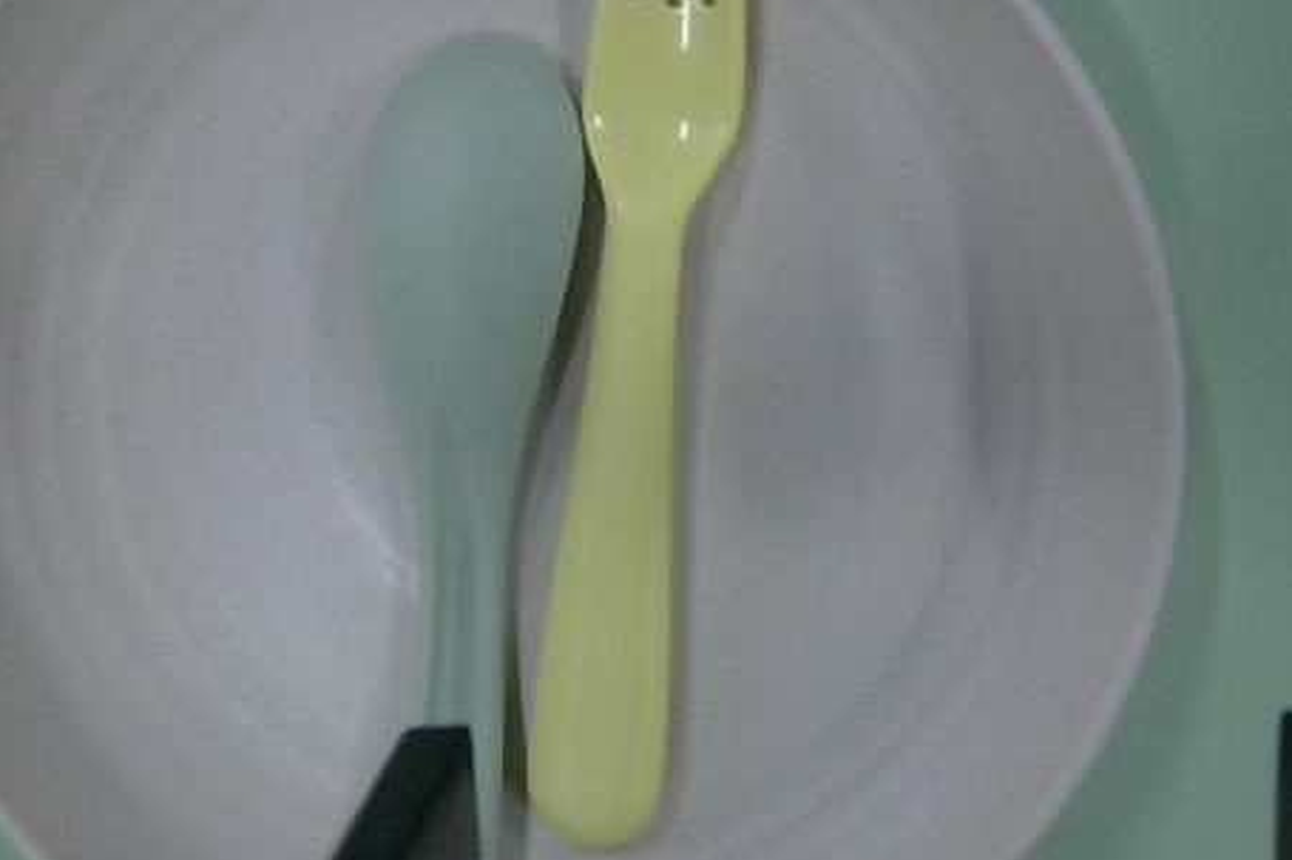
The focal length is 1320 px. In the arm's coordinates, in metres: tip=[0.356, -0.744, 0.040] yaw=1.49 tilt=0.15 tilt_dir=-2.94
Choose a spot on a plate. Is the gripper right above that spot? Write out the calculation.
Plate: pixel (134, 503)
Spot straight below the gripper: (861, 643)
Gap right in the picture: about -0.119 m
Gap up in the picture: about 0.024 m
Picture right, in the arm's axes = (cos(yaw), sin(yaw)) = (cos(1.49), sin(1.49)) = (0.081, 0.997)
Picture up, in the arm's axes = (-sin(yaw), cos(yaw)) = (-0.997, 0.081)
Move = gap right * picture right + gap up * picture up = -0.119 * (0.081, 0.997) + 0.024 * (-0.997, 0.081) = (-0.034, -0.117) m
Goal = tip + move = (0.356, -0.744) + (-0.034, -0.117) = (0.322, -0.861) m
Length of the move = sqrt((-0.034)^2 + (-0.117)^2) = 0.122 m
Lined up (within 0.02 m)? 0.122 >= 0.02, so no
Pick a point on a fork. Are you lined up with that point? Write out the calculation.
Fork: pixel (665, 58)
Spot straight below the gripper: (861, 643)
Gap right in the picture: about -0.028 m
Gap up in the picture: about 0.093 m
Picture right, in the arm's axes = (cos(yaw), sin(yaw)) = (cos(1.49), sin(1.49)) = (0.081, 0.997)
Picture up, in the arm's axes = (-sin(yaw), cos(yaw)) = (-0.997, 0.081)
Move = gap right * picture right + gap up * picture up = -0.028 * (0.081, 0.997) + 0.093 * (-0.997, 0.081) = (-0.095, -0.020) m
Goal = tip + move = (0.356, -0.744) + (-0.095, -0.020) = (0.261, -0.764) m
Length of the move = sqrt((-0.095)^2 + (-0.020)^2) = 0.097 m
Lined up (within 0.02 m)? 0.097 >= 0.02, so no
